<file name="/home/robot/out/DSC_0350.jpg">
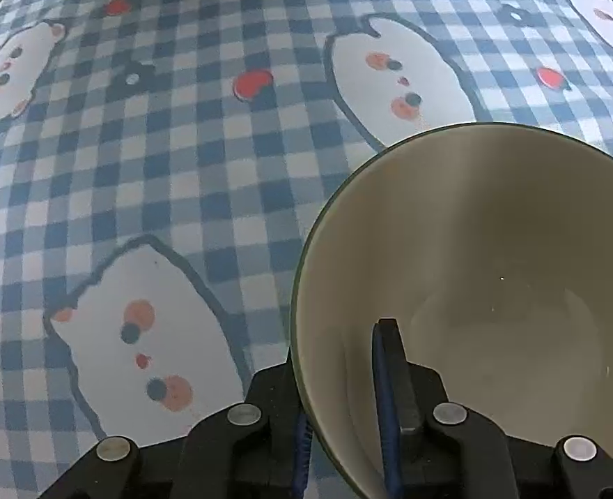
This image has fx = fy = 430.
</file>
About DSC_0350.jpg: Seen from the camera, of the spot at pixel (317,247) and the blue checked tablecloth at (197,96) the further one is the blue checked tablecloth at (197,96).
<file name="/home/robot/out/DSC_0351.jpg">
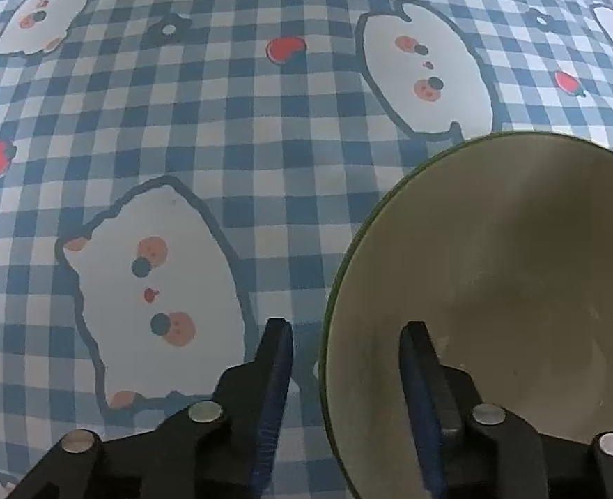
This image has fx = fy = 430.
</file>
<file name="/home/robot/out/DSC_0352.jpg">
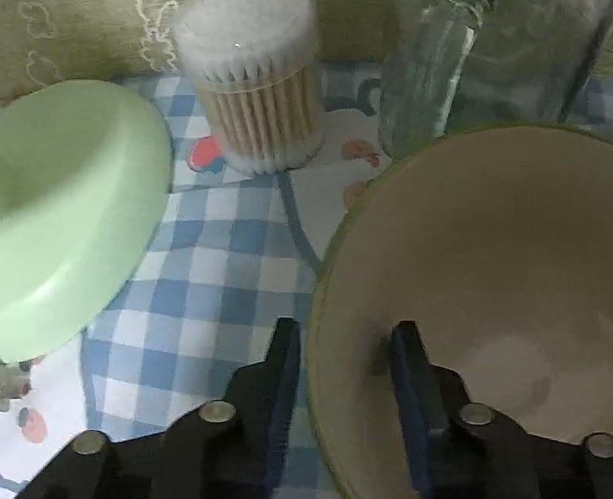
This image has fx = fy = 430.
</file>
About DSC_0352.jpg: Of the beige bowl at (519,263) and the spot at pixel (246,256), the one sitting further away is the spot at pixel (246,256).
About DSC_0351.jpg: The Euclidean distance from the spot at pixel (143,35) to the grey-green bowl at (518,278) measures 0.245m.
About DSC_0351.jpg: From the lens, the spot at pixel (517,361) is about 0.133m away.
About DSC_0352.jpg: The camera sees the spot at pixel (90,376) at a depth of 0.158m.
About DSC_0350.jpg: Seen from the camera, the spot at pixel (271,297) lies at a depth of 0.181m.
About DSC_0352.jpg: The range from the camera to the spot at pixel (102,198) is 0.176m.
